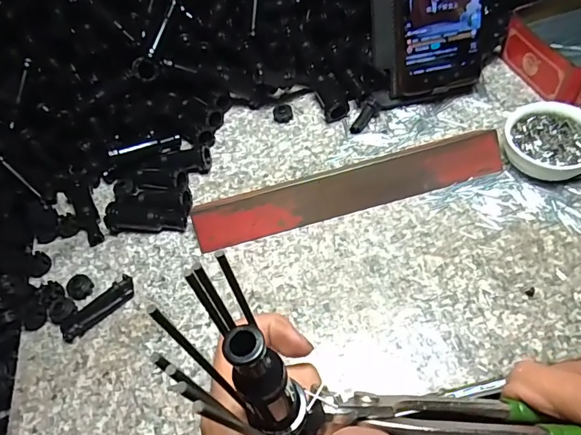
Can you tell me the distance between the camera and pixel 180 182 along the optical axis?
41.5cm

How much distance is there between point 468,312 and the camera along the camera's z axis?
32.7 cm

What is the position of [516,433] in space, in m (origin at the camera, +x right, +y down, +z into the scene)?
(0.096, 0.092, 0.198)

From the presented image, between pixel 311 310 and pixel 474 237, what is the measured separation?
0.457ft

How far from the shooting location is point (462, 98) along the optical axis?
0.452m

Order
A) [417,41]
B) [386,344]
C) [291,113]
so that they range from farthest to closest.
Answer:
[291,113] > [417,41] > [386,344]

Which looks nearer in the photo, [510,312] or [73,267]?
[510,312]

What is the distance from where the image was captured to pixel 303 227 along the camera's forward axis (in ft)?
1.264

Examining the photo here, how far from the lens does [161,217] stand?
1.276 feet

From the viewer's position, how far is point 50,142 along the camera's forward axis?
434mm

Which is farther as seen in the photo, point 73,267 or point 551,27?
point 551,27

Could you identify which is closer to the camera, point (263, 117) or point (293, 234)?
point (293, 234)

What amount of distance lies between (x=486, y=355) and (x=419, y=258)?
8.3 centimetres

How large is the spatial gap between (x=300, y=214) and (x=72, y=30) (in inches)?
11.65

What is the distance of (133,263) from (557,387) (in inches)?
12.10

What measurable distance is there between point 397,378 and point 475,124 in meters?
0.250

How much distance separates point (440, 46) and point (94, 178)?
13.42 inches

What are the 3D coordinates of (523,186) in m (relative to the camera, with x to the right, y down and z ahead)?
(0.191, -0.026, 0.380)

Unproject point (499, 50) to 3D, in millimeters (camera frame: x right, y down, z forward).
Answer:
(214, -170, 474)

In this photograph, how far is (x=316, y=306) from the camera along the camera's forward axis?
343mm

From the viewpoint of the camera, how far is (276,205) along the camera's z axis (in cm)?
38.1

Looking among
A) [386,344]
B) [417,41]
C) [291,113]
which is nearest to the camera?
[386,344]

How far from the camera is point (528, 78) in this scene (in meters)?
0.449
